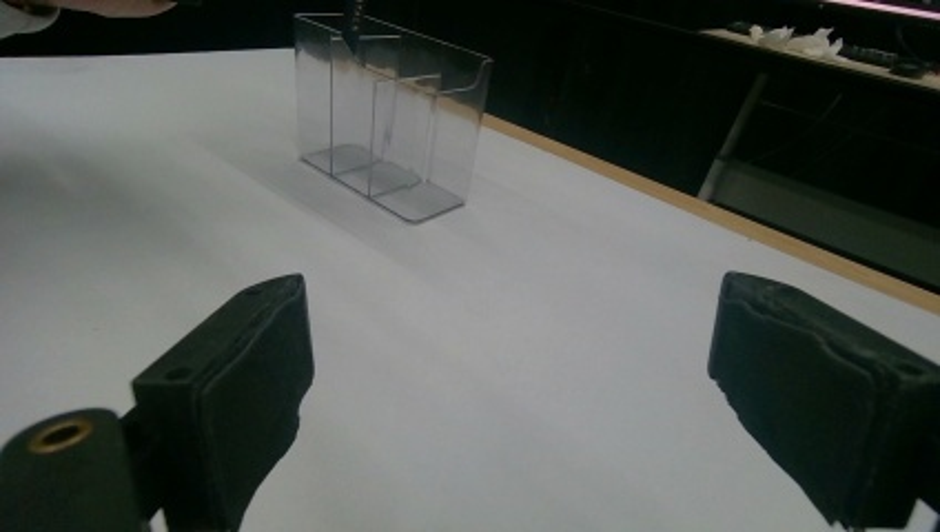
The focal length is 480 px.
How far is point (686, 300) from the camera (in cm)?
29.5
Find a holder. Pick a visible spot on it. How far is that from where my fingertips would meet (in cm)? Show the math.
Where the fingertips would meet: at (506, 303), depth ≈ 11.2 cm
Holder: at (389, 109), depth ≈ 28.4 cm
Ahead = object depth − fingertip depth = 28.4 − 11.2 = 17.2 cm
Right of the fingertips ≈ -5.6 cm
Down from the fingertips ≈ -10.2 cm
Straight-line distance = √(ahead² + right² + down²) = √(17.2² + (-5.6)² + (-10.2)²) = 20.8 cm
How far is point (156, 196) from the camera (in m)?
0.29
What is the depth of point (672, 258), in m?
0.34
